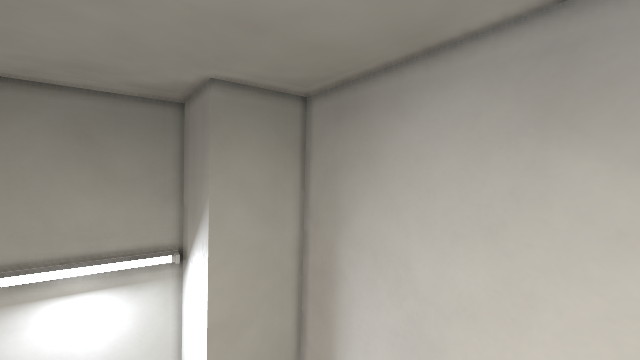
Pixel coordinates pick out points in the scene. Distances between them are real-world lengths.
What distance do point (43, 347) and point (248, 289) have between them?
0.721m

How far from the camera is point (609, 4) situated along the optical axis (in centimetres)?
38.3

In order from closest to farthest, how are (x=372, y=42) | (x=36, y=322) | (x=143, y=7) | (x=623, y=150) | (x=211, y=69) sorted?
(x=623, y=150)
(x=143, y=7)
(x=372, y=42)
(x=211, y=69)
(x=36, y=322)

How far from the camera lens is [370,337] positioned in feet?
2.449

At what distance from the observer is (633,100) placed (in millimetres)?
364

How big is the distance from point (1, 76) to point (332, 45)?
1.035 metres

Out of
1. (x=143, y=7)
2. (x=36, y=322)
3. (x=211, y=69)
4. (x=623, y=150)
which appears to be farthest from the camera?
(x=36, y=322)

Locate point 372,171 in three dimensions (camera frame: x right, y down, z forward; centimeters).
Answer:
(13.8, -2.2, 74.3)

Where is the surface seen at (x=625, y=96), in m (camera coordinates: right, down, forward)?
(0.401, -0.110, 0.370)

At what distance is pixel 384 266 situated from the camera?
27.87 inches

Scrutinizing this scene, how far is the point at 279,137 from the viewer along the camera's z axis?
0.953 metres

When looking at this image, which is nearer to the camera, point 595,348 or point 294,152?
point 595,348

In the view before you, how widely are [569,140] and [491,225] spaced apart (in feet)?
0.577

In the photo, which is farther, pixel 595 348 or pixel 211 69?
pixel 211 69

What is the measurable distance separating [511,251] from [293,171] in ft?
2.221

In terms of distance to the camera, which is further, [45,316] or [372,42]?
[45,316]

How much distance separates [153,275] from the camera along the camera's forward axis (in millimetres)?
1117

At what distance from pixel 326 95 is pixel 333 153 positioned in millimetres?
194

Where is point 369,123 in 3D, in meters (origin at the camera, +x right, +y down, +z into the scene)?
(0.132, -0.151, 0.752)

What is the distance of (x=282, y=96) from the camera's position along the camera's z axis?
953 millimetres

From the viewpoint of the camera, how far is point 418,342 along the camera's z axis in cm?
62.6

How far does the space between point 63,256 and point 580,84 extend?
4.667 feet

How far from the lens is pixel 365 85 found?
765 mm
